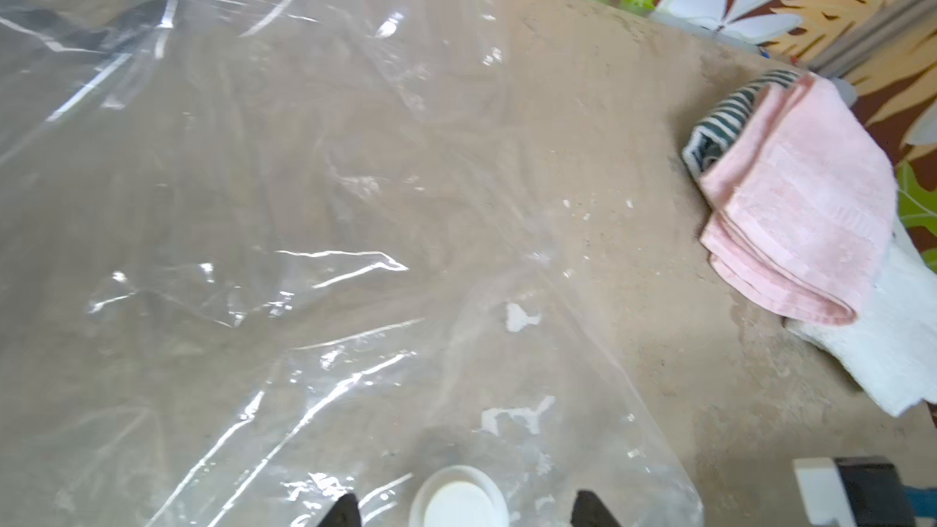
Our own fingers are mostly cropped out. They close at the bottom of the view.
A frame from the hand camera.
How far does the striped towel at pixel (x=716, y=131) sit to either side of the jaws? Answer in a sentence.
Answer: The TCP must translate sideways to align with the striped towel at pixel (x=716, y=131), by 0.237 meters to the right.
if the hand moves 0.7 meters straight ahead, does it still fall short of the striped towel at pixel (x=716, y=131)
Answer: No.
Give me the side offset to the pink towel at pixel (x=799, y=188), measured from the fingertips. Answer in a sentence.
Answer: The TCP must translate sideways to align with the pink towel at pixel (x=799, y=188), by 0.306 meters to the right.
How much up or down, in tool terms, separates the jaws' aim from the striped towel at pixel (x=716, y=131)? Answer in a sentence.
Answer: In the wrist view, the vertical jog that puts the tool tip in line with the striped towel at pixel (x=716, y=131) is 0.042 meters up.
Range to the pink towel at pixel (x=799, y=188)? Answer in a sentence.
Answer: The pink towel at pixel (x=799, y=188) sits 0.373 meters from the camera.
